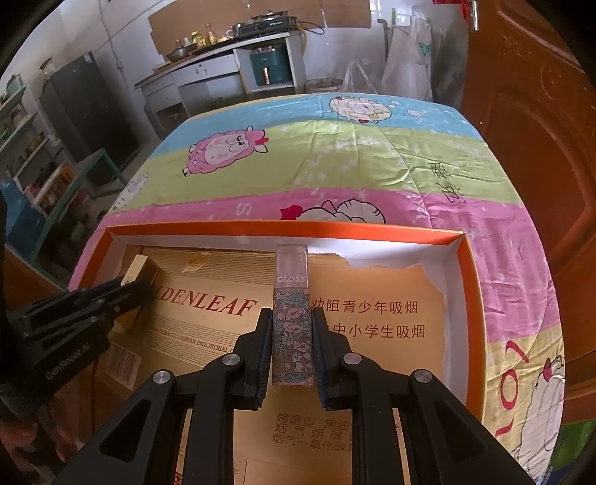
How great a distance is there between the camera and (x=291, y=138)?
0.244 meters

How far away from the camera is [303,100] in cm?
31.2

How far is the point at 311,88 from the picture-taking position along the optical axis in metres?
1.262

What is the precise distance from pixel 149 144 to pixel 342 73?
6.952 feet

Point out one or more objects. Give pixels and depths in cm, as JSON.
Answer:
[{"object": "floral lip gloss tube", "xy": [291, 298], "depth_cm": 12.1}]

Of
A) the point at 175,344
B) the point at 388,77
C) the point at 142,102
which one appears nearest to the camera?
the point at 175,344

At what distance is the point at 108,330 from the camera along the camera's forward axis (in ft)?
0.333

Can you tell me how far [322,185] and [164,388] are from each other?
184mm

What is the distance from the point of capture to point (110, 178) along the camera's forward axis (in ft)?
5.670

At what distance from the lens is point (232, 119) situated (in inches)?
12.57

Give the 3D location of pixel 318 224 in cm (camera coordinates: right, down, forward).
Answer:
(1.4, -1.7, 13.0)

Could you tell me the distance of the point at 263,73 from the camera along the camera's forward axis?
1133mm

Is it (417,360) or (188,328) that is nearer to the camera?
(417,360)

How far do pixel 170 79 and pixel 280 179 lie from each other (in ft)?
5.481

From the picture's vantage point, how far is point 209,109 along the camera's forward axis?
146.9 cm

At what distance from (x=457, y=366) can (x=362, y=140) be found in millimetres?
230

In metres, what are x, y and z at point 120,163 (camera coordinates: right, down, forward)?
(-1.873, -0.986, 1.813)

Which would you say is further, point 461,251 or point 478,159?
point 478,159
